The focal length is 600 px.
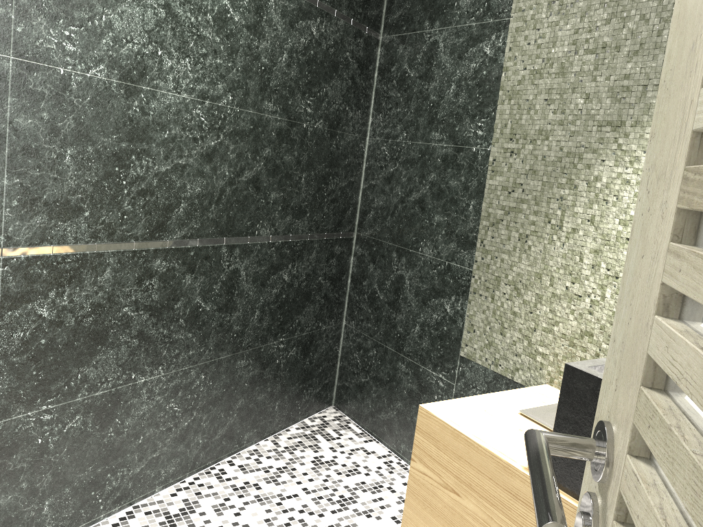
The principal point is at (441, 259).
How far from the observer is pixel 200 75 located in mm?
2299

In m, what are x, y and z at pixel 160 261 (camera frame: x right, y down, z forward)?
(-1.07, 0.01, 2.30)

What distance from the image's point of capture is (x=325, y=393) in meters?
3.57

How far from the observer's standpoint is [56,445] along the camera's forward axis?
205 cm

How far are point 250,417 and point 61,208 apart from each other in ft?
4.76

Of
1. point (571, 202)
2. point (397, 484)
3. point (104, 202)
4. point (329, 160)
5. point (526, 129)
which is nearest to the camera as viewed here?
point (104, 202)

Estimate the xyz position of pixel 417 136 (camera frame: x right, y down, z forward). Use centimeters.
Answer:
(-12, -63, 308)

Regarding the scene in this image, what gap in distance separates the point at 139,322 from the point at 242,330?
581mm

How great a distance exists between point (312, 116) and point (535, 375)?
64.6 inches

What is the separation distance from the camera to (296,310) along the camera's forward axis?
315 cm

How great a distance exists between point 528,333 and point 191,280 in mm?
1398

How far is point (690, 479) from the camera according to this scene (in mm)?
399

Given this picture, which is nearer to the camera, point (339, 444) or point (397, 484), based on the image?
point (397, 484)

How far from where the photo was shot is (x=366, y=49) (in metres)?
3.27

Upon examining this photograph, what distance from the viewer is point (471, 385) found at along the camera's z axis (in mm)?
2719

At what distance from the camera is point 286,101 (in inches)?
109

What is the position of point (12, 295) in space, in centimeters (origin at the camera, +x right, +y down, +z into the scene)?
(-130, 11, 182)

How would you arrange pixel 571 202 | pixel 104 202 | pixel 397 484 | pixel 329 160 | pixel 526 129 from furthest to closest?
pixel 329 160 > pixel 397 484 > pixel 526 129 > pixel 571 202 > pixel 104 202

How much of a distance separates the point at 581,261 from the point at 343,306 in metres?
1.73

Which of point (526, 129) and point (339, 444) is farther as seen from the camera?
point (339, 444)

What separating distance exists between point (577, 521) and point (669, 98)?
45 cm

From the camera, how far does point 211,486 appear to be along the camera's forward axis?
2619 millimetres

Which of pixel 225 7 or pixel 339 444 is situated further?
pixel 339 444
